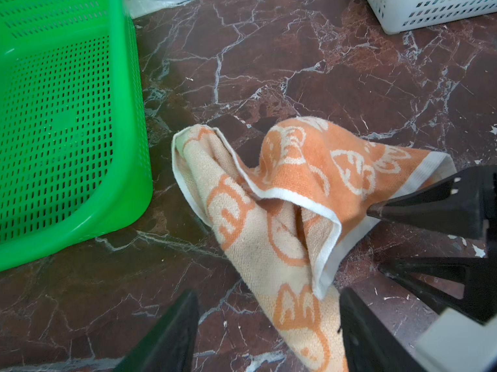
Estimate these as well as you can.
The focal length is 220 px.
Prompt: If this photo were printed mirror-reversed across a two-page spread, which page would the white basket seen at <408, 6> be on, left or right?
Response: left

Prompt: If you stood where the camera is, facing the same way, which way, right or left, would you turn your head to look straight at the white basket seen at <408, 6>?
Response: right

